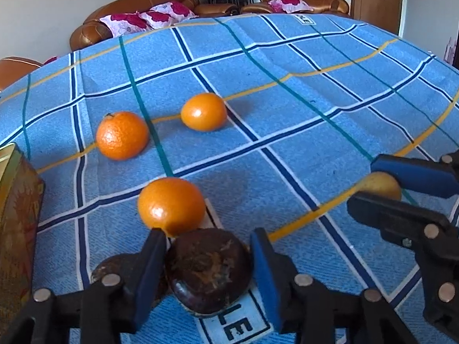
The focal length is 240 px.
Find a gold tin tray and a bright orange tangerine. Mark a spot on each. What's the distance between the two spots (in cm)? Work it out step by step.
Gold tin tray: pixel (17, 188), depth ≈ 14.6 cm
Bright orange tangerine: pixel (204, 112), depth ≈ 19.9 cm
Gap across the image ≈ 16.2 cm
Depth gap = 19.9 − 14.6 = 5.3 cm
Total distance = √(gap across the image² + depth gap²) = √(16.2² + 5.3²) = 17.0 cm
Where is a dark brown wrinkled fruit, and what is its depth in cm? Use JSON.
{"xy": [206, 262], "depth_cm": 10.3}
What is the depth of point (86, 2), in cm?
188.2
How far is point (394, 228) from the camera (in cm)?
7.7
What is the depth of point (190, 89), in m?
0.261
